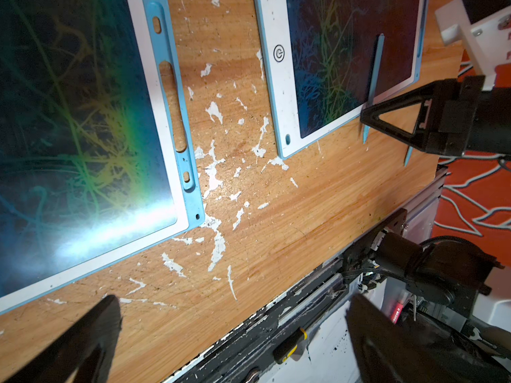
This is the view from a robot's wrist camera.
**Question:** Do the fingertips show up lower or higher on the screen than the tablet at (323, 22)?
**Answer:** lower

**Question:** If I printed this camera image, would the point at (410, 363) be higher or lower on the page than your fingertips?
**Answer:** lower

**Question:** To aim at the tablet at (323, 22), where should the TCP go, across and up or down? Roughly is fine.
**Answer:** right: 0.09 metres and up: 0.12 metres

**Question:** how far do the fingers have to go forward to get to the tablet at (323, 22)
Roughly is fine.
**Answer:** approximately 0.20 metres

